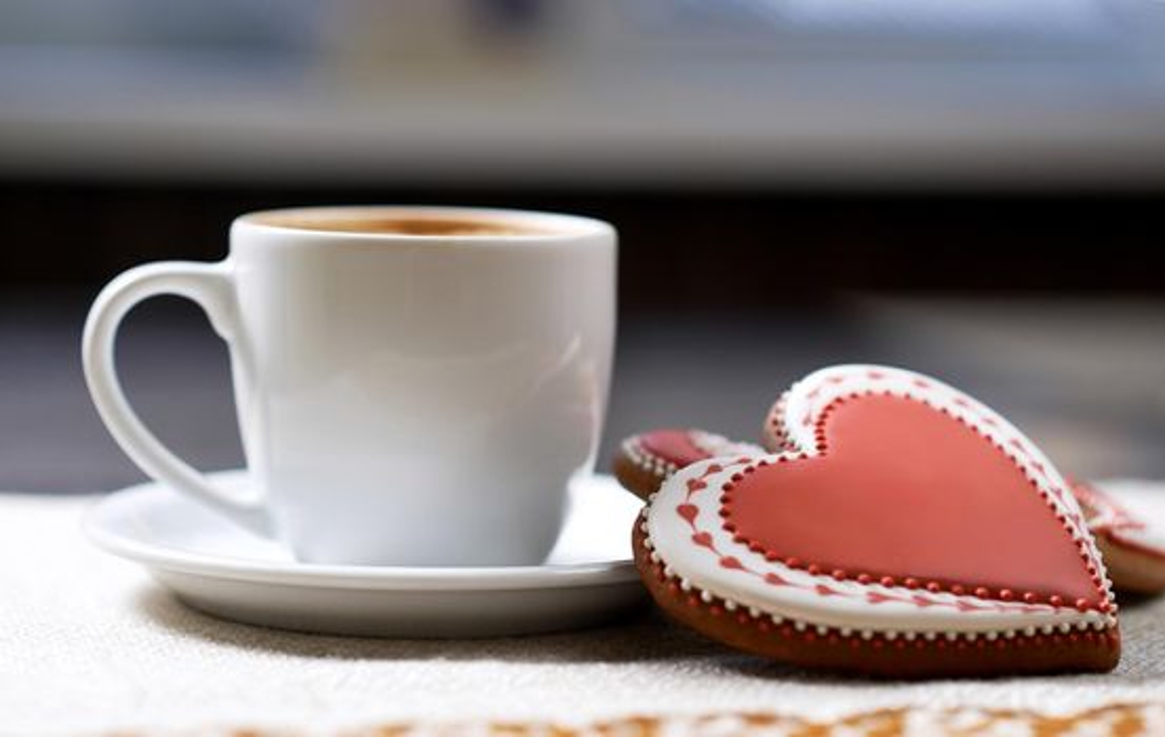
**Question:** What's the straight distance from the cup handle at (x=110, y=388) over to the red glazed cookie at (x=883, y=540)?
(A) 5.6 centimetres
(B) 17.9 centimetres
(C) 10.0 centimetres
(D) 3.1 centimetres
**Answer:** (B)

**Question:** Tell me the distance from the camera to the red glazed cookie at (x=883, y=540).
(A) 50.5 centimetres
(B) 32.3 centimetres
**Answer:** (A)

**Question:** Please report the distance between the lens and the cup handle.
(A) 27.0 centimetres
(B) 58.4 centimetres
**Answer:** (B)

